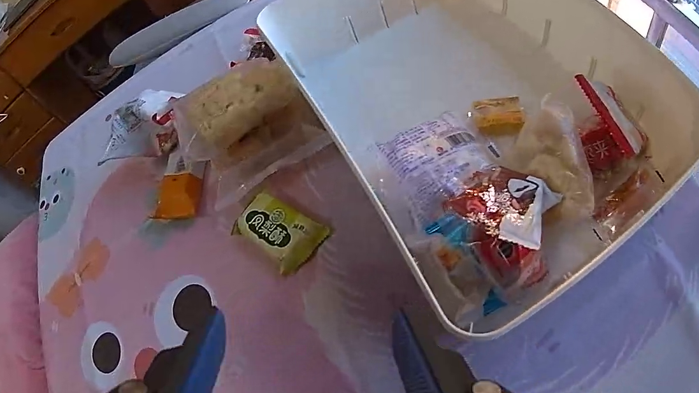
**Based on the image, is the crinkly green packet more than 9.6 centimeters across?
[a] No
[b] Yes**
a

**Relative to the crinkly green packet, tell me if the smooth cream bin at (424,56) is right or left in the image.
[a] left
[b] right**
b

**The smooth cream bin at (424,56) won't move. To reach it, does the crinkly green packet go up or down in the image?
[a] up
[b] down**
a

